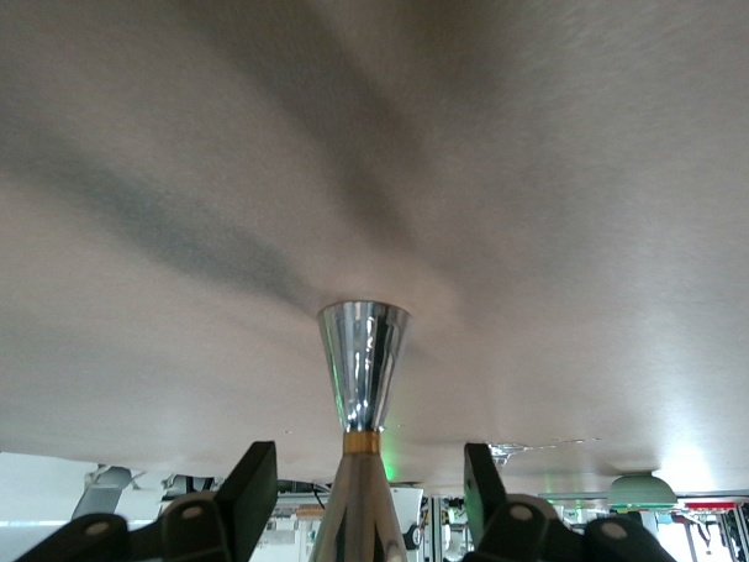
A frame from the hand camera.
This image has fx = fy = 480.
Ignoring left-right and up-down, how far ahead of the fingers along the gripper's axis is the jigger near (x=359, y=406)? 24 mm from the fingertips.
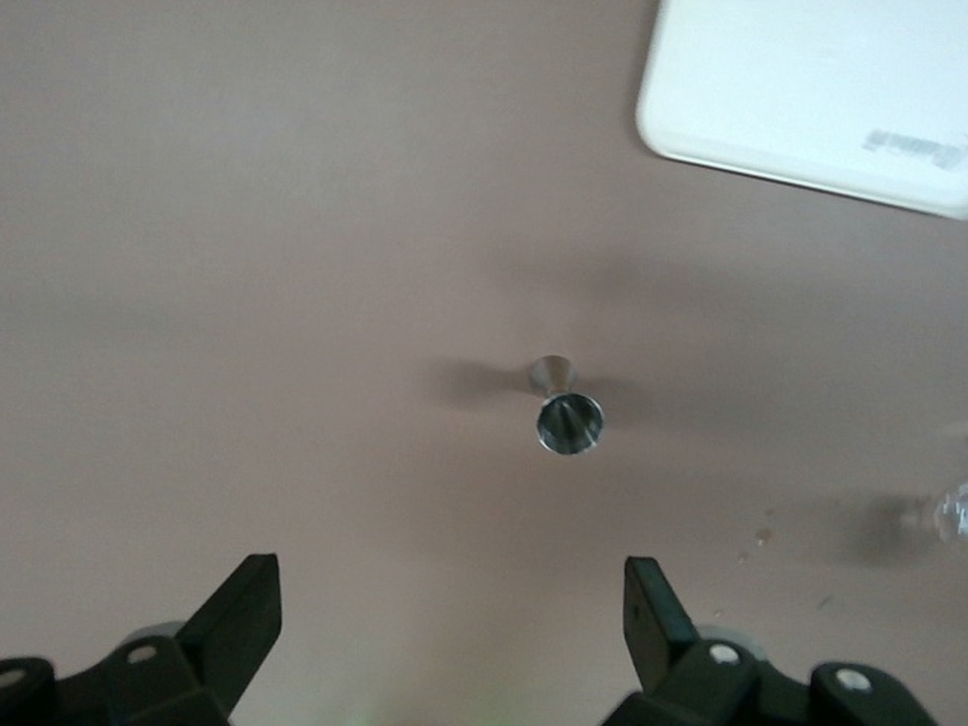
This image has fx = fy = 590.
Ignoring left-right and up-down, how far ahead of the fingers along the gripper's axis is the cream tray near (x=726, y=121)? 317 mm from the fingertips.
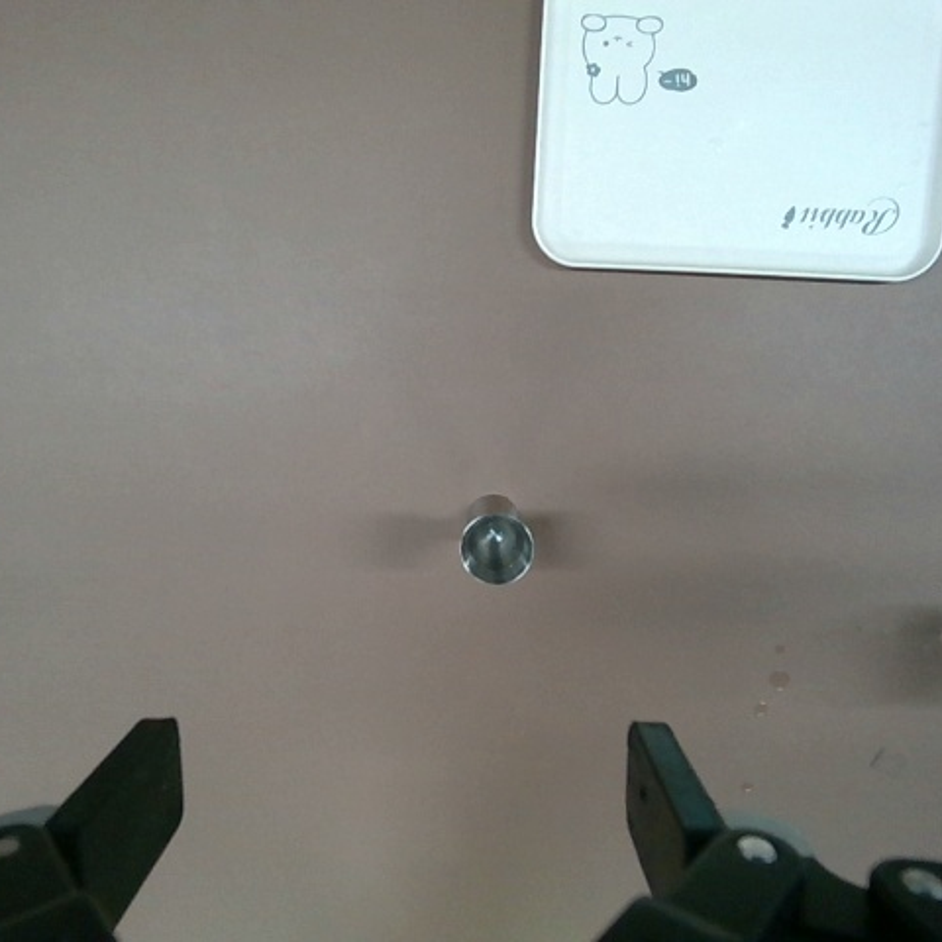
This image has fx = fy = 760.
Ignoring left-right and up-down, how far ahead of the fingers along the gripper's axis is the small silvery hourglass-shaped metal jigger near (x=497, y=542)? 333 mm from the fingertips.
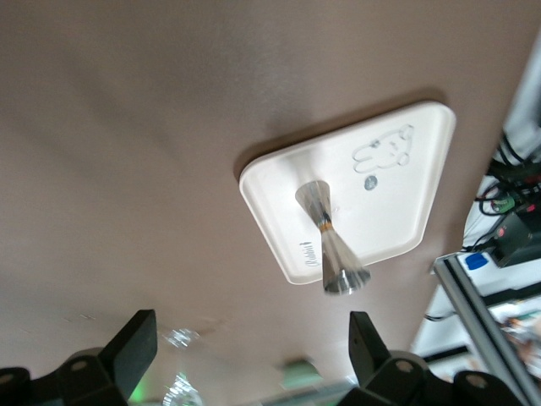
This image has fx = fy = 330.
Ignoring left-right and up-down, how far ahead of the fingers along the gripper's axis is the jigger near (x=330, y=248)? 157 mm from the fingertips.
